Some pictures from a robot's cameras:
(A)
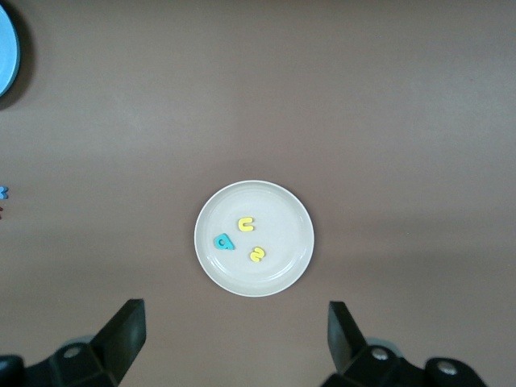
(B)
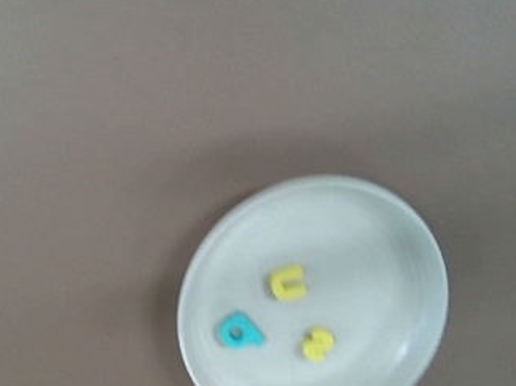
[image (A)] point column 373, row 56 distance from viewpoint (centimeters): 49.5
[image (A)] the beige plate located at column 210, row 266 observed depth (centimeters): 53.9
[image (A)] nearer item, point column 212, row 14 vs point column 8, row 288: point column 212, row 14
